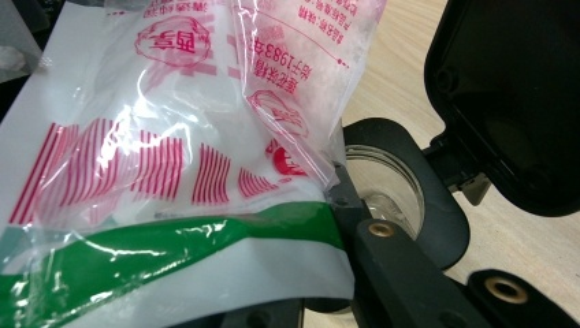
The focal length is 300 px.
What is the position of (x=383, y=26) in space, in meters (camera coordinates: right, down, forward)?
(0.092, -0.133, 0.287)

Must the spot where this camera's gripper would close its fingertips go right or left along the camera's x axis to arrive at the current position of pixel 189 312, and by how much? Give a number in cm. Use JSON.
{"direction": "left", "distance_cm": 2.7}

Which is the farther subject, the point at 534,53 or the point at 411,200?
the point at 411,200

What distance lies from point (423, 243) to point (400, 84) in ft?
0.577

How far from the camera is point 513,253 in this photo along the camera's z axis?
0.170m

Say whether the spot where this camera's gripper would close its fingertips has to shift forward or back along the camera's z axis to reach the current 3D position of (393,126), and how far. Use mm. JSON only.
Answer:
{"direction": "forward", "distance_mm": 25}

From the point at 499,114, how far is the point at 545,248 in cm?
11.9

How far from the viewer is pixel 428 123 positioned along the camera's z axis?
22.4 cm

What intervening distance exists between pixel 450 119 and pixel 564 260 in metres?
0.118

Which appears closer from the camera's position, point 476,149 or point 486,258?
point 476,149

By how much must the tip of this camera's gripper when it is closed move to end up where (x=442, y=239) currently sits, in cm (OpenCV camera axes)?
(4.7, 2.1, -0.4)

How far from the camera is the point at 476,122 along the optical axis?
0.363 feet

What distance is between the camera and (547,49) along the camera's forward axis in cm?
7.8

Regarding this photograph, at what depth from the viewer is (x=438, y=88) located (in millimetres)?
122

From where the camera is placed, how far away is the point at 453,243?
4.20 inches

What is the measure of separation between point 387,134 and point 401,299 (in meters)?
0.096

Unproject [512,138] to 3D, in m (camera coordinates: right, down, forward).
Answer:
(0.074, -0.008, 0.097)

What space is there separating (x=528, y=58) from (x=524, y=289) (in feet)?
0.211

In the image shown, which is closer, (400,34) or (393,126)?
(393,126)

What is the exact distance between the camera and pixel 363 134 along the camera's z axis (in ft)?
0.458

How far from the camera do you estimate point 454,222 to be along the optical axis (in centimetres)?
11.0

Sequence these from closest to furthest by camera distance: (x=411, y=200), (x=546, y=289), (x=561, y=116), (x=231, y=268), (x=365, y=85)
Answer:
(x=231, y=268)
(x=561, y=116)
(x=411, y=200)
(x=546, y=289)
(x=365, y=85)

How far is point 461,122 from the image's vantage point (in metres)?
0.117

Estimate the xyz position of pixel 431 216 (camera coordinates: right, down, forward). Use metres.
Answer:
(0.054, 0.020, 0.113)

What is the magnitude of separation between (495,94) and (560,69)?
22mm

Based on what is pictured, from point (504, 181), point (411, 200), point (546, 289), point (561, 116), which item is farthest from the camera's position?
point (546, 289)

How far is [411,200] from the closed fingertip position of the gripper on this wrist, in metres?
0.047
